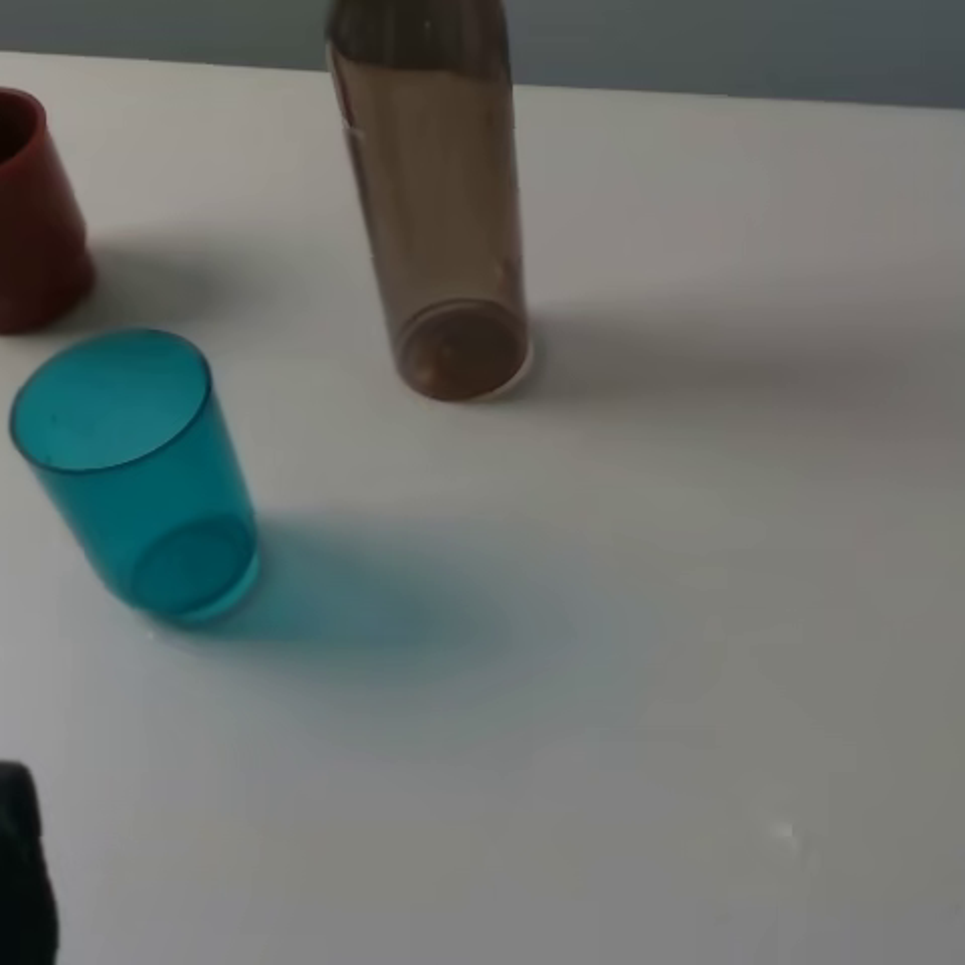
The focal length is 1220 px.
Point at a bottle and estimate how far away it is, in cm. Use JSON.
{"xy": [419, 65], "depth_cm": 41.7}
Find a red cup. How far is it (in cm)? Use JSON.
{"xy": [17, 280], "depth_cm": 57.4}
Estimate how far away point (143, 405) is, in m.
0.452
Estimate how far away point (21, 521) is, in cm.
51.2
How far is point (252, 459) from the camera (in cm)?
52.4
